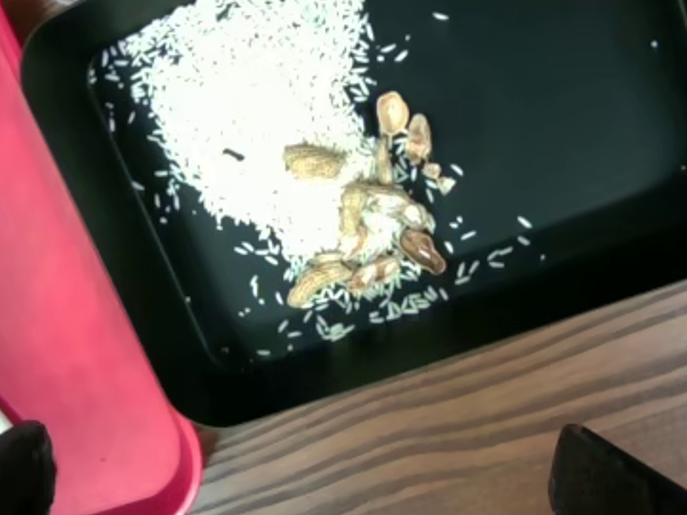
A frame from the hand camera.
The range from the camera to the point at (320, 388) is 10.8 inches.
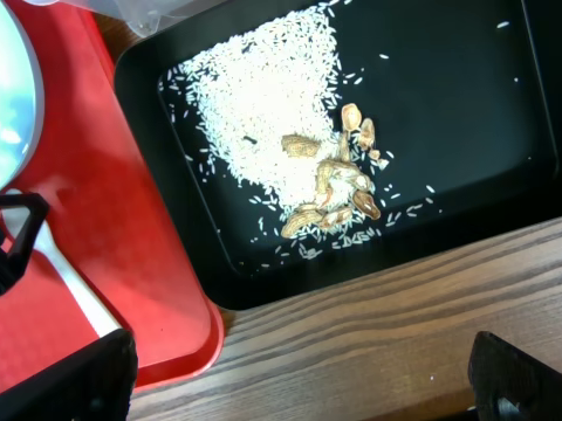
The range from the camera to the point at (374, 257) is 10.5 inches.
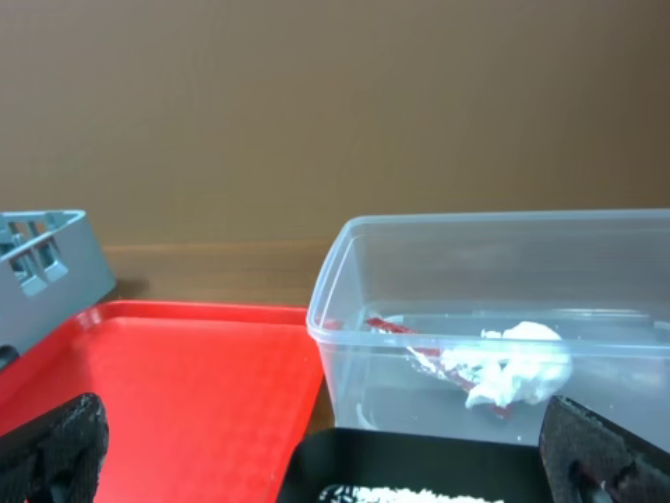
The range from the camera to the point at (323, 355) is 10.7 inches.
